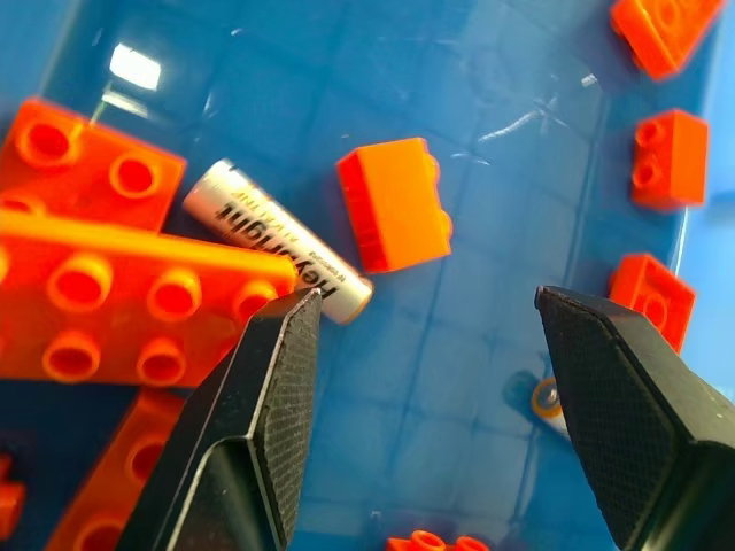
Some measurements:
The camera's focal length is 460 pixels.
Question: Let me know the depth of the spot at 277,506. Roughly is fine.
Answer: roughly 0.07 meters

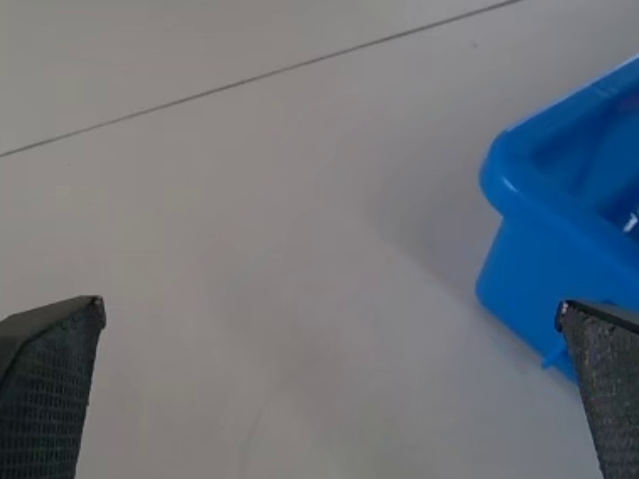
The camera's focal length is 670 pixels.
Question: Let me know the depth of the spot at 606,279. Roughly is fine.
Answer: roughly 0.17 meters

